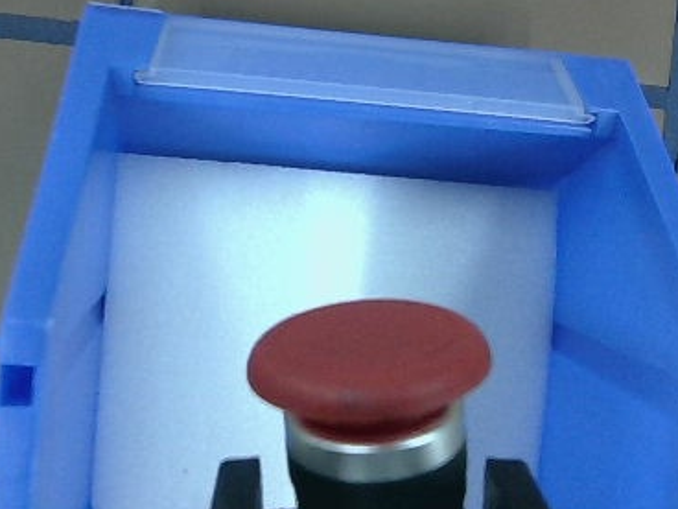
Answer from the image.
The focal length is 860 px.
The 3D distance between the surface at (360,327) and the surface at (577,109) comes to 17.5 centimetres.
From where the picture was taken, the surface at (360,327) is about 15.5 centimetres away.
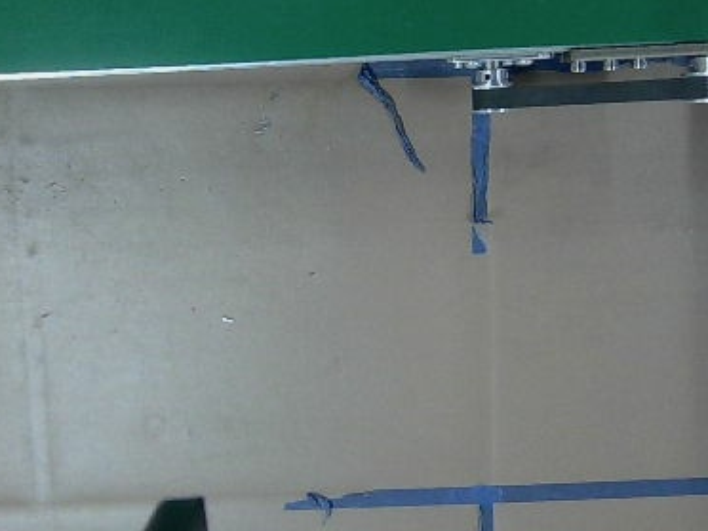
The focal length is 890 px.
The 3D distance between the surface at (61,387) and the surface at (246,366) comes to 10.2 centimetres.
From where the picture was taken, the surface at (240,16) is about 39.6 centimetres away.
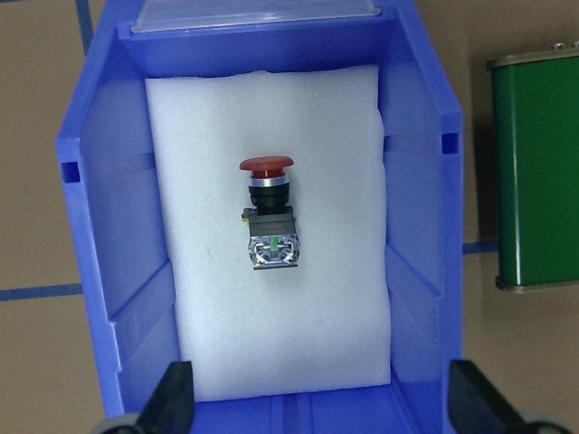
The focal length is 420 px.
The 3D distance between the surface at (80,239) and the surface at (489,58) comes to 32.1 centimetres.
From where the picture was taken, the surface at (534,401) is about 39.0 centimetres away.
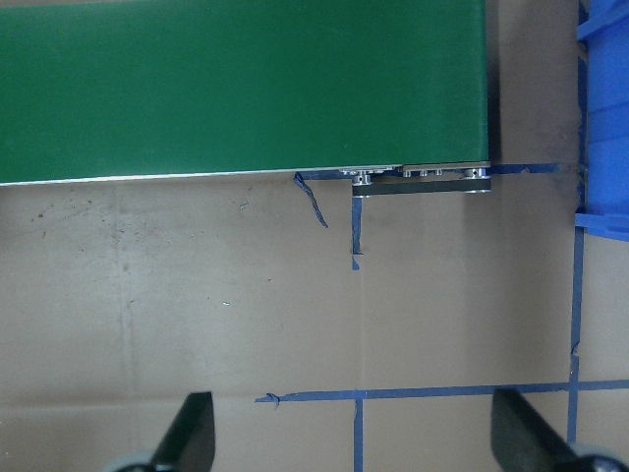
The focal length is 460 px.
The 3D distance between the surface at (373,204) and the surface at (55,384) comes to 39.4 centimetres.
From where the picture was taken, the surface at (19,63) is about 39.5 centimetres away.
